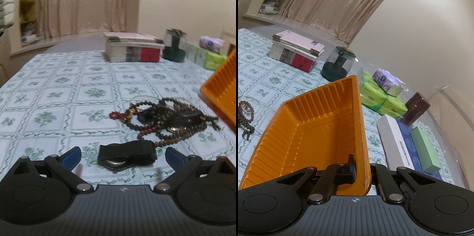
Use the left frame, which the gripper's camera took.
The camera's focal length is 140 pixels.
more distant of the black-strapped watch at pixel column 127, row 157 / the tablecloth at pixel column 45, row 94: tablecloth
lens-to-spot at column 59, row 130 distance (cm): 21.6
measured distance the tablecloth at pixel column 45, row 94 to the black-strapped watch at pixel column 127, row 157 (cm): 25.9
